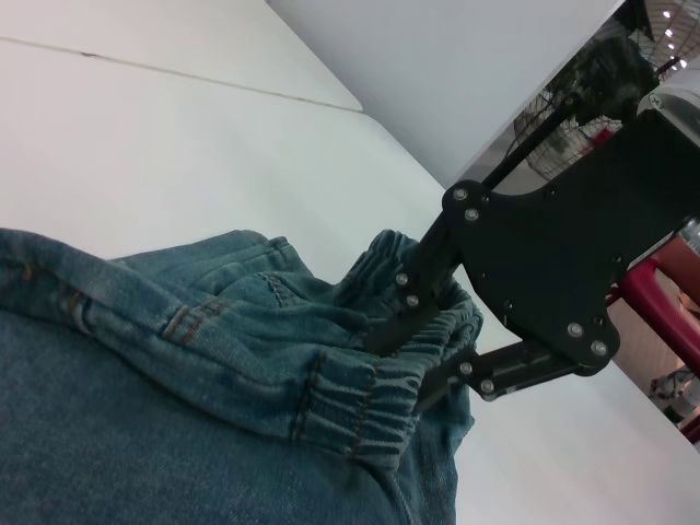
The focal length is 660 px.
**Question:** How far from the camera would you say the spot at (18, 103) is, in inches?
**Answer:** 15.5

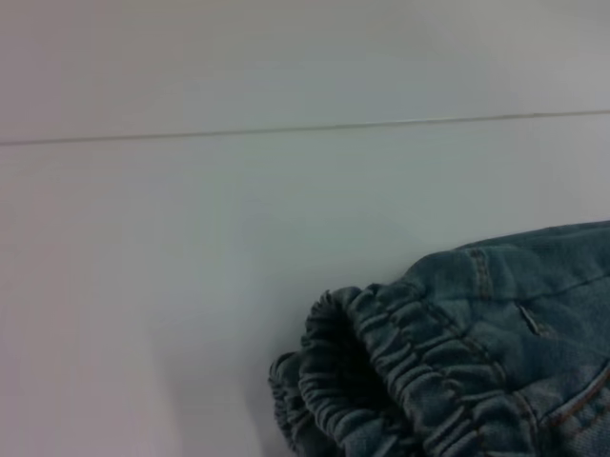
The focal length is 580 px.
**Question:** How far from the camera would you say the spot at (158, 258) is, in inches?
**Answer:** 11.1

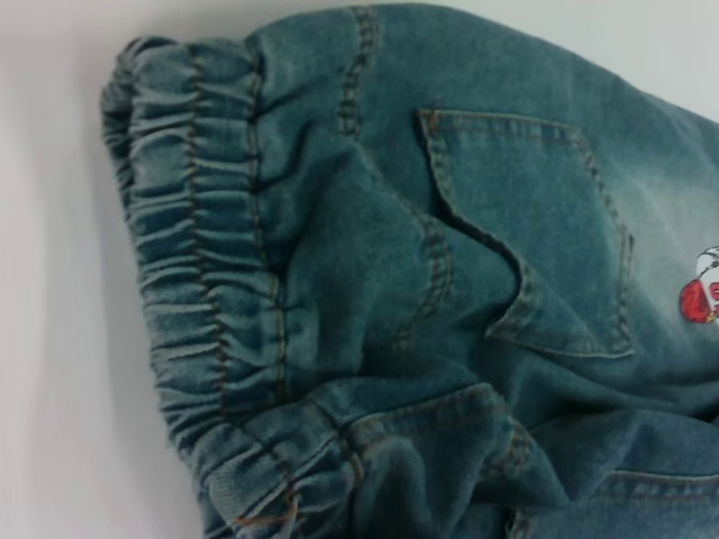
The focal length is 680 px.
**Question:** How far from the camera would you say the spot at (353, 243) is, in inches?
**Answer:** 8.2

